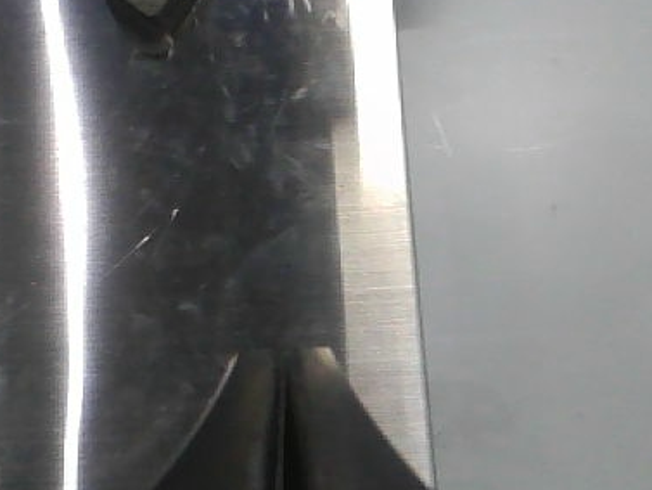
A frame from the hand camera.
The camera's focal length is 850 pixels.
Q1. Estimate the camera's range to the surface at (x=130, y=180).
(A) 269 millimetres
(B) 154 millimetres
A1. (A)

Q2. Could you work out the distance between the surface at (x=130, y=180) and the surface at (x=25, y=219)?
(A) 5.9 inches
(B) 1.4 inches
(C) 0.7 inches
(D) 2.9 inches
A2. (B)

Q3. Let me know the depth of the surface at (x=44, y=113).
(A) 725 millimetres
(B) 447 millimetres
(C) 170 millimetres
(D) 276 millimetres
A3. (D)

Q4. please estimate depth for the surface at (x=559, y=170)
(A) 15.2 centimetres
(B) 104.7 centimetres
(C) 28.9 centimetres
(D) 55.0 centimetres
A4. (B)

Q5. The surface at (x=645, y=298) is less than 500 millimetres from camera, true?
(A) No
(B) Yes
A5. (A)

